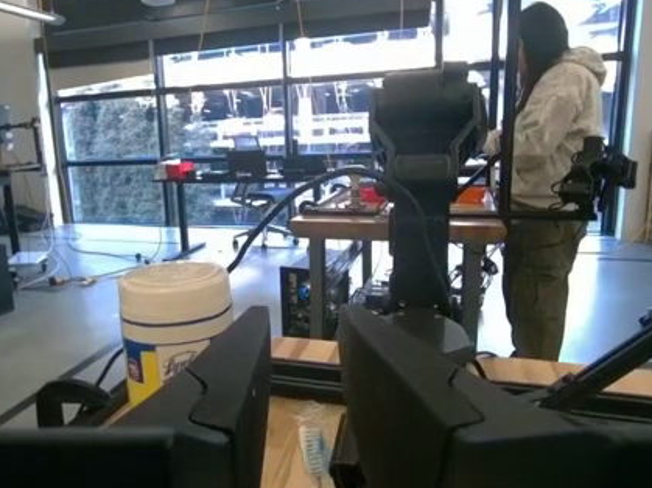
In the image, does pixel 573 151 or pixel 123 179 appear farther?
pixel 123 179

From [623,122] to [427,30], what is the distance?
1871 millimetres

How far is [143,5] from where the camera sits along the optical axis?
15.961 feet

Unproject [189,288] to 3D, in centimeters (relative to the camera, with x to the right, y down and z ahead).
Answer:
(-12.3, 3.9, 44.0)

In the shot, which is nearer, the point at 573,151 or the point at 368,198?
the point at 573,151

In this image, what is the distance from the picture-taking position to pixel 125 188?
523.1 cm

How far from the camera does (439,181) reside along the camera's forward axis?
0.374 m

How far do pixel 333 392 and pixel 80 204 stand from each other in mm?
5498

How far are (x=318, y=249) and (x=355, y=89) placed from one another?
3068 mm

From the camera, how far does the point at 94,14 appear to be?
4956mm

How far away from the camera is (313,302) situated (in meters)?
2.117

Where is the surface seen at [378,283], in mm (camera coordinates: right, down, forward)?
(303, 235, 3086)

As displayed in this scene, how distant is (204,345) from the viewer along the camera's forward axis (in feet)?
1.475

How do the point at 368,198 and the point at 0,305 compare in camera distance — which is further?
the point at 0,305

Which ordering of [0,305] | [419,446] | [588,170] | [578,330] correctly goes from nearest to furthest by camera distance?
[419,446], [588,170], [578,330], [0,305]

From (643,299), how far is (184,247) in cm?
357.2

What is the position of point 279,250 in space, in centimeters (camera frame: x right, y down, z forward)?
(-44.4, 6.2, 464.3)

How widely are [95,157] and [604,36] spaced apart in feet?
16.433

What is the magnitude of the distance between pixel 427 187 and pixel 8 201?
452.7 cm

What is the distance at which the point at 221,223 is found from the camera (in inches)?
193.33

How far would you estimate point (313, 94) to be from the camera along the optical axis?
4.784m

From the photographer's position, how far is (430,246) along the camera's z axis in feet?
1.248

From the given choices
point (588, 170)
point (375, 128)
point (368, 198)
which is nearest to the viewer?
point (375, 128)
